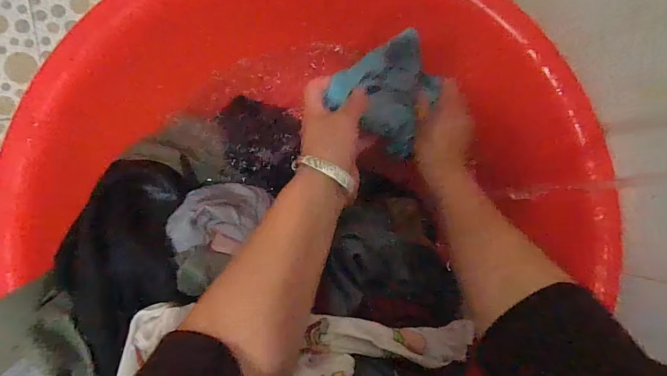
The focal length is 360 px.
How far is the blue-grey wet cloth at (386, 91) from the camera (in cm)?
38.5
